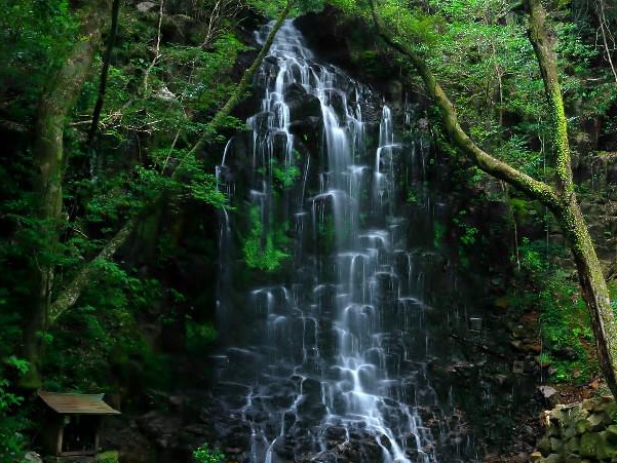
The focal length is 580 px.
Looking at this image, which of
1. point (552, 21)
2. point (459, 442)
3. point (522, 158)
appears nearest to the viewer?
point (459, 442)

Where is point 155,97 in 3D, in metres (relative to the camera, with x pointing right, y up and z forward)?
(-2.69, 2.37, 10.61)

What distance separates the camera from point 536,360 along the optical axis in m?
14.2

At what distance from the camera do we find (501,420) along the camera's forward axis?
13.1 meters

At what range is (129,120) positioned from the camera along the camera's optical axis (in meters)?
9.96

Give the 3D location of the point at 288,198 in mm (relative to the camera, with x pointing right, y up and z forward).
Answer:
(-523, 894, 16236)

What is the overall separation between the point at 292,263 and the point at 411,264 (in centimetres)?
333

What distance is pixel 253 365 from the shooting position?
533 inches

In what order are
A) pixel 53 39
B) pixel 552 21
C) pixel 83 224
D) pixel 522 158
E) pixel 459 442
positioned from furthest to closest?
pixel 552 21, pixel 522 158, pixel 459 442, pixel 83 224, pixel 53 39

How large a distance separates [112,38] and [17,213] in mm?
2615

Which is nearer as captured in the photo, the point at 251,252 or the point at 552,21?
the point at 251,252

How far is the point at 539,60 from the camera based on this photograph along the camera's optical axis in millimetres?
9258

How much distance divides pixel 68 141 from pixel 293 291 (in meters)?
7.53

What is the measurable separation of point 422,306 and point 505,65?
23.2 ft

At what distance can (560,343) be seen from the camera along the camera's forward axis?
1409cm

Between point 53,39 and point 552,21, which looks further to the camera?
point 552,21

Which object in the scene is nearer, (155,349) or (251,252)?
(155,349)

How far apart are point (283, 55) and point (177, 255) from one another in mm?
8331

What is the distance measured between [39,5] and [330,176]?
399 inches

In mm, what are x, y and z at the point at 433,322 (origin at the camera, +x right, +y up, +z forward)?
(3309, -2414, 15158)

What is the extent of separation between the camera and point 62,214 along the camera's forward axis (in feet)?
26.2

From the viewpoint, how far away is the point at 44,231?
721cm

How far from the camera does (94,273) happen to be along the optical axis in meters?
8.14
